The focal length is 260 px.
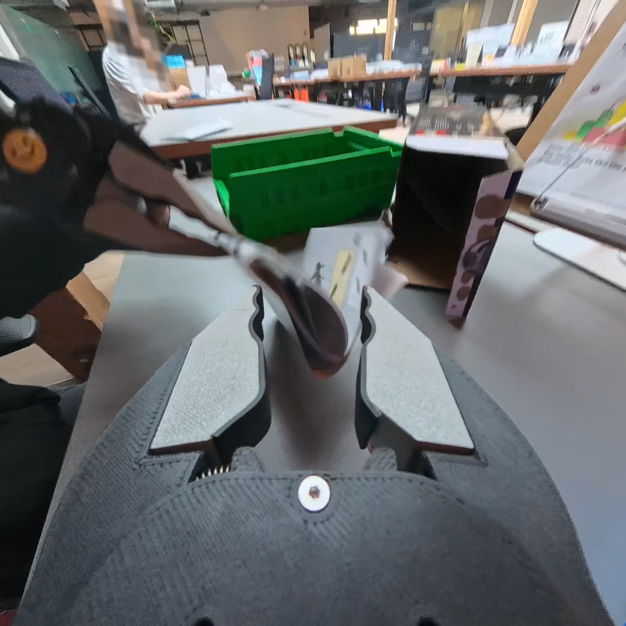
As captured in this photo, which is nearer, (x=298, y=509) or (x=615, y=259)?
(x=298, y=509)

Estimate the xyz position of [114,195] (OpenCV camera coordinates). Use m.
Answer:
(-0.144, -0.085, 0.190)

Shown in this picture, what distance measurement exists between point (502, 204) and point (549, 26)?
6.55m

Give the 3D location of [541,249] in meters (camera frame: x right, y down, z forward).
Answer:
(0.311, -0.086, 0.358)

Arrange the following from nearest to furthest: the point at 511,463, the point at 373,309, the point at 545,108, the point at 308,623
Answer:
the point at 308,623 → the point at 511,463 → the point at 373,309 → the point at 545,108

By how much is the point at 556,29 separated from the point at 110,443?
21.123 feet

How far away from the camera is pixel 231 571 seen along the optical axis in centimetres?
4.1

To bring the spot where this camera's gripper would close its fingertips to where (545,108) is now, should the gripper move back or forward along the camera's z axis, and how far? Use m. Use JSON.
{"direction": "forward", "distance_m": 0.150}

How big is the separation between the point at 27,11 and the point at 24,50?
0.85m

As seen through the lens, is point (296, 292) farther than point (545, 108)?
No

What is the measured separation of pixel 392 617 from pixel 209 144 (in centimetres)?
84.0

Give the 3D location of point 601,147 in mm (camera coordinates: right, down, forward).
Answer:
(290, -167, 264)

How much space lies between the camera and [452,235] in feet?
1.28

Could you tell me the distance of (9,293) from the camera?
0.26 metres

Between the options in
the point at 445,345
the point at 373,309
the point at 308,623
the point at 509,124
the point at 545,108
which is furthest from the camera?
the point at 509,124

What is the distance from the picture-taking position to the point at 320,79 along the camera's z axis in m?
3.12

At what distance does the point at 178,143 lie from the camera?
2.133ft

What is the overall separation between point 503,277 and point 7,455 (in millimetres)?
520

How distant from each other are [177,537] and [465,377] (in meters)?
0.08

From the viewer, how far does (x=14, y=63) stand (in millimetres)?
796

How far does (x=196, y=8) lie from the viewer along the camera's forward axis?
4814 mm

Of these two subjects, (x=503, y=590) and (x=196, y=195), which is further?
(x=196, y=195)

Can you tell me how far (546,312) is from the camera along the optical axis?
10.70 inches

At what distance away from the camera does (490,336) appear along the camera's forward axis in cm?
25.3

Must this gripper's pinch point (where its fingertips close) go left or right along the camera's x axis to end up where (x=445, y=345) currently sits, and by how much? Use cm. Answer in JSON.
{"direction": "right", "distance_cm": 12.6}

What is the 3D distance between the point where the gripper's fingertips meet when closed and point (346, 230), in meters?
0.09

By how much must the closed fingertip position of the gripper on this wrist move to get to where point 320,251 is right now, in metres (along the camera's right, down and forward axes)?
(0.006, -0.037, 0.065)
